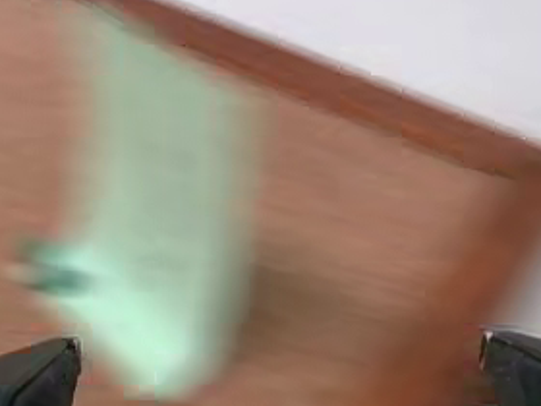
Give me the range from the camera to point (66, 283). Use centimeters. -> 17.7 cm
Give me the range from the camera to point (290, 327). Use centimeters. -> 17.2 cm
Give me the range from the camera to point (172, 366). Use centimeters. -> 16.2 cm
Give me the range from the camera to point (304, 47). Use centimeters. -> 26.9 cm
